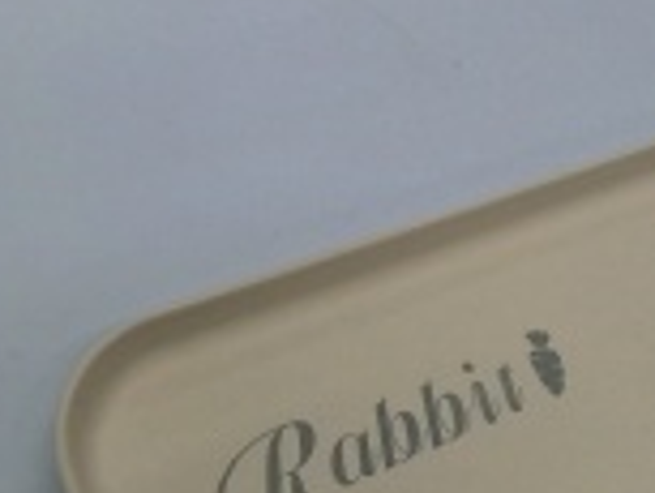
depth of the point at x=610, y=477 ... 229 millimetres
camera-to-point at x=528, y=323 distance ... 258 millimetres
sensor-to-point at x=532, y=10 distance ... 369 millimetres
farther of the point at x=336, y=117 and the point at x=417, y=400 ... The point at x=336, y=117
the point at x=19, y=392 z distance from camera ... 227 millimetres
the point at x=592, y=473 distance from lens ... 230 millimetres
